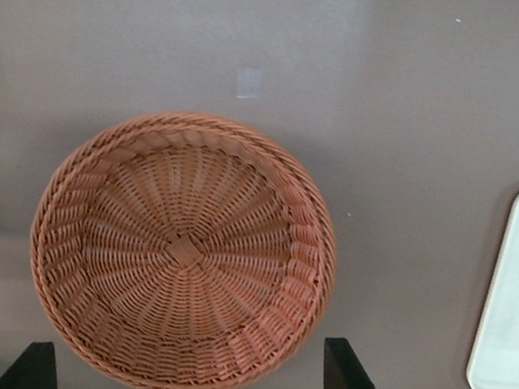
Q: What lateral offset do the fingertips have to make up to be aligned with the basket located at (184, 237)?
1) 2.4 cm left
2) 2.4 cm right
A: 1
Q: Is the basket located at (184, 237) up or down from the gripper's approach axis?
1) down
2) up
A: 1
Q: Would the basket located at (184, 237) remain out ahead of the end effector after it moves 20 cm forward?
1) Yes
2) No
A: 1
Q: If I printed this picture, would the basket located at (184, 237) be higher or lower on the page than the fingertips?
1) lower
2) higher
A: 2
